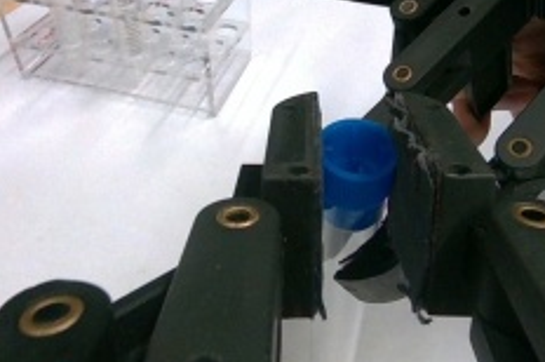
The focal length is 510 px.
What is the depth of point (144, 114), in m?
0.355
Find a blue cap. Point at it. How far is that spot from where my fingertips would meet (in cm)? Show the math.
Where the fingertips would meet: pixel (351, 154), depth ≈ 11.4 cm
Blue cap: pixel (358, 142), depth ≈ 9.4 cm
Forward = object depth - fingertip depth = 9.4 - 11.4 = -2.0 cm
Right of the fingertips ≈ 0.0 cm
Down from the fingertips ≈ -0.4 cm
Distance = √(forward² + right² + down²) = √((-2.0)² + 0.0² + (-0.4)²) = 2.0 cm
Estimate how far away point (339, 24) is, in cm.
46.1
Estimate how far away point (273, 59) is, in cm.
41.5
